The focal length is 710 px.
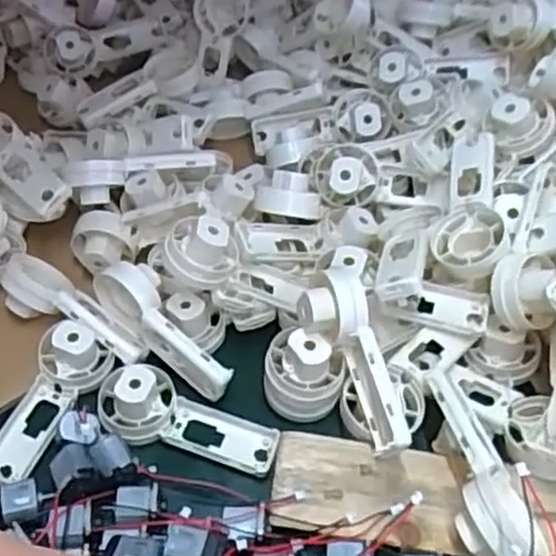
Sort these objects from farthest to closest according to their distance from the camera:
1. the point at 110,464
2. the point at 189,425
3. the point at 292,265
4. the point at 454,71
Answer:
the point at 454,71 → the point at 292,265 → the point at 189,425 → the point at 110,464

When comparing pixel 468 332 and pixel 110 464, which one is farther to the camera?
pixel 468 332

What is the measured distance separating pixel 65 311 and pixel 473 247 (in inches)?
8.83

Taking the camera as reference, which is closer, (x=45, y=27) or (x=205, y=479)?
(x=205, y=479)

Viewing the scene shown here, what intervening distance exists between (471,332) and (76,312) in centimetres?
21.0

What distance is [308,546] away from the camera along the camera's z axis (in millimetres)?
314

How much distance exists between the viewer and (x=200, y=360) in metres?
0.368

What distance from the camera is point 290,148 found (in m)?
0.459

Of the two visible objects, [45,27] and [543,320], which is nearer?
[543,320]

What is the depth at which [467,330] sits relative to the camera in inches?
15.13

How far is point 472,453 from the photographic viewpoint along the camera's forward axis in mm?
323

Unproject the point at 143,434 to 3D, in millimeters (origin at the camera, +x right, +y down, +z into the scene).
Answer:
(-66, 77, 352)

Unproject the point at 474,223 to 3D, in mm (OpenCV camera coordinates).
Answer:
(107, -30, 397)

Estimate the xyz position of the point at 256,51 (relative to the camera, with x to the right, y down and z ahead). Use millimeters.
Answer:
(-16, -171, 533)

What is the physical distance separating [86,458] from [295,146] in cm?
23.5

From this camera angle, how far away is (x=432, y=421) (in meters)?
0.372

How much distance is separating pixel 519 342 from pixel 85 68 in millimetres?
364

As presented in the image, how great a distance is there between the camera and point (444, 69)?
501mm

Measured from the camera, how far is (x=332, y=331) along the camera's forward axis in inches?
14.34

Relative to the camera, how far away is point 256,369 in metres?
0.386

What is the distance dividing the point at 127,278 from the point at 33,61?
0.876 feet

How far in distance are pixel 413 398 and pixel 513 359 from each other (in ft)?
0.202

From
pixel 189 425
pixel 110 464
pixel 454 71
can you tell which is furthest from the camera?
pixel 454 71
